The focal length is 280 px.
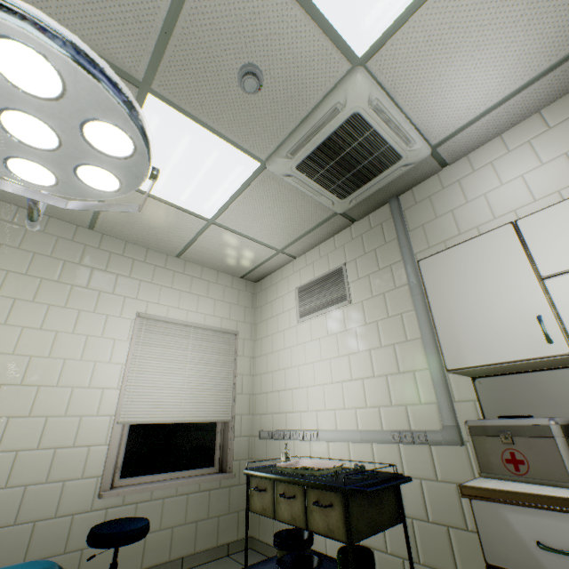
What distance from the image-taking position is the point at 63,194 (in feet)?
3.44

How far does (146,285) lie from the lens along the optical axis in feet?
11.4

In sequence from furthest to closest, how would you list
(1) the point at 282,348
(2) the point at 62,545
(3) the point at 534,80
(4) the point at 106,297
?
(1) the point at 282,348
(4) the point at 106,297
(2) the point at 62,545
(3) the point at 534,80

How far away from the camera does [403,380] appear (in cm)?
238

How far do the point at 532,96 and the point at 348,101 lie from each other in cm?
134

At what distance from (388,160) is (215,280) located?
9.01 feet

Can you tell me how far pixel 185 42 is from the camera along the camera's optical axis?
5.52ft

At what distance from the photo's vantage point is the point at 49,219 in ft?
9.97

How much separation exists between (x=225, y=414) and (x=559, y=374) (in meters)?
3.16

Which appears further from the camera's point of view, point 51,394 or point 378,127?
point 51,394

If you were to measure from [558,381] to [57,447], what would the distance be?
377 cm

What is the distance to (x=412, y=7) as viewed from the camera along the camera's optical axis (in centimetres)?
158

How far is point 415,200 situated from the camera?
2740 mm

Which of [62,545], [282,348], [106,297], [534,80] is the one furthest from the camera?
[282,348]

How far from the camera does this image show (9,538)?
2133 millimetres

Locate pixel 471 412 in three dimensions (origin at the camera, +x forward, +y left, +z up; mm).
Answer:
(1959, -1289, -878)

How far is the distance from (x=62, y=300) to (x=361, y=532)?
3.21m

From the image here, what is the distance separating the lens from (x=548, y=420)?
1.35 m

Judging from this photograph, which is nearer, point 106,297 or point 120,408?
point 120,408

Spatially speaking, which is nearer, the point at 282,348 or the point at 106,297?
the point at 106,297

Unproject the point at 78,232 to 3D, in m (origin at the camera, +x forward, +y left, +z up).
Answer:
(3.18, 2.30, 0.58)

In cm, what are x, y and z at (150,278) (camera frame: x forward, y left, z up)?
(353, 166, 7)

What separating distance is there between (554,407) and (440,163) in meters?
2.02
